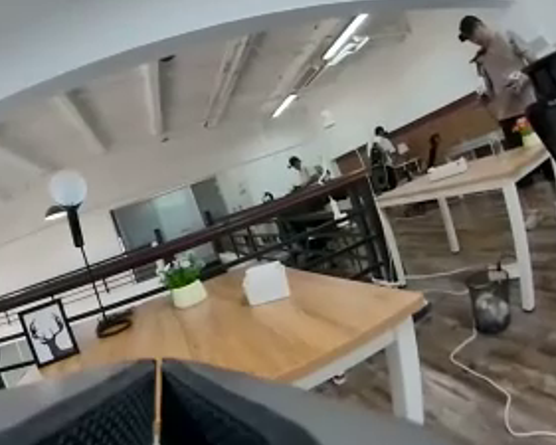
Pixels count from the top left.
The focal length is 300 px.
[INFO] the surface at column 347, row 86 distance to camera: 5.84 m.
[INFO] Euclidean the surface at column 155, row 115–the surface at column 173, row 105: 0.47 m.
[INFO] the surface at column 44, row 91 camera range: 1.33 m.
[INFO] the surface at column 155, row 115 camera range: 5.44 m.
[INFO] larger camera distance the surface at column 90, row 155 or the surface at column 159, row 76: The surface at column 90, row 155.
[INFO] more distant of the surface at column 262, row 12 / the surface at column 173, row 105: The surface at column 173, row 105.
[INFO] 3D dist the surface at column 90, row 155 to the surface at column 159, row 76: 2.84 m.
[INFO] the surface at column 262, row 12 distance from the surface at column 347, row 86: 4.48 m.
